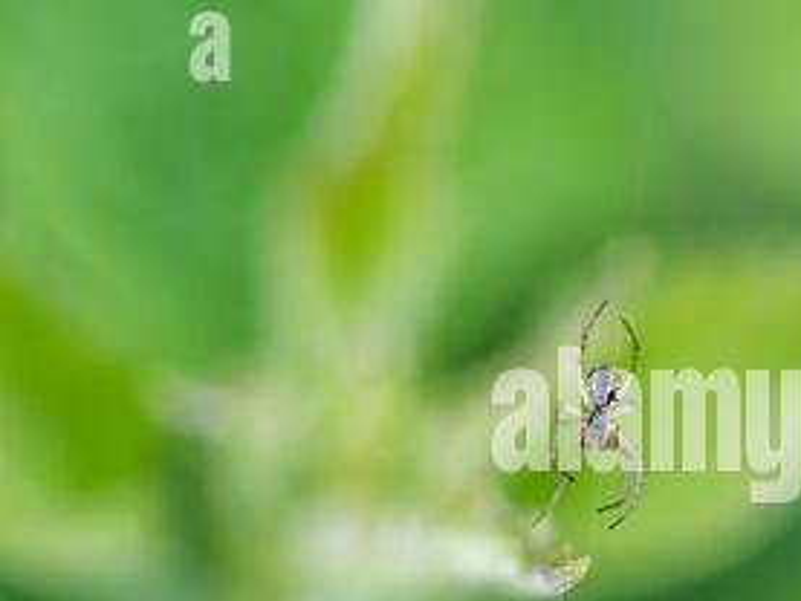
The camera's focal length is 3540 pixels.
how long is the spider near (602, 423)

0.012m

